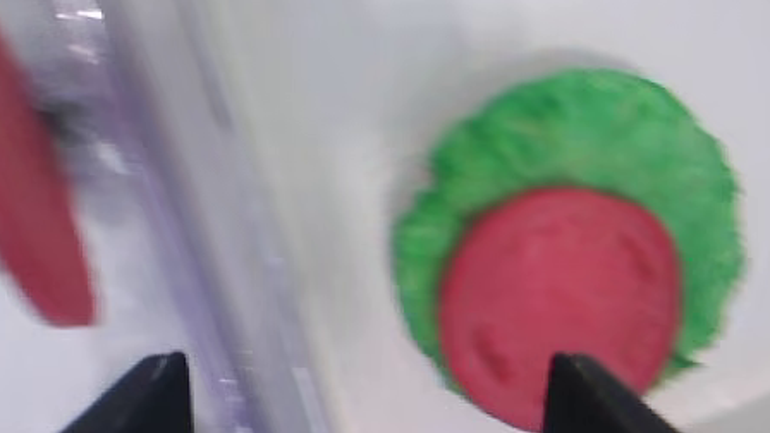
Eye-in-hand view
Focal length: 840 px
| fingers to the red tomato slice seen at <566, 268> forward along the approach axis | 13.4 cm |
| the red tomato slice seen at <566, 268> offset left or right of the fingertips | 6.3 cm to the right |
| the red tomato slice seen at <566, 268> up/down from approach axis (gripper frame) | 4.8 cm down |
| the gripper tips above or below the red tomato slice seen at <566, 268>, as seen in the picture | below |
